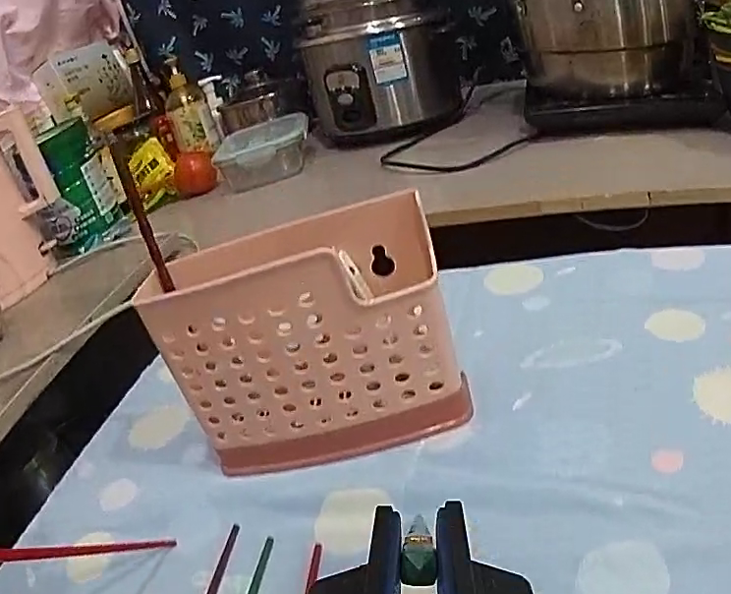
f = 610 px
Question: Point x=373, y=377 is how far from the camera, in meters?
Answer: 0.378 m.

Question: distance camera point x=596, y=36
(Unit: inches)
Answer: 27.4 in.

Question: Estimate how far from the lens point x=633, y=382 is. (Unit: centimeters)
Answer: 37.8 cm.

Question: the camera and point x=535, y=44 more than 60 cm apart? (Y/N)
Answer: Y.

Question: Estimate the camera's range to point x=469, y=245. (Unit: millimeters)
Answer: 679 mm.

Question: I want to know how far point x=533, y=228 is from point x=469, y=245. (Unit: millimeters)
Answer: 75 mm.

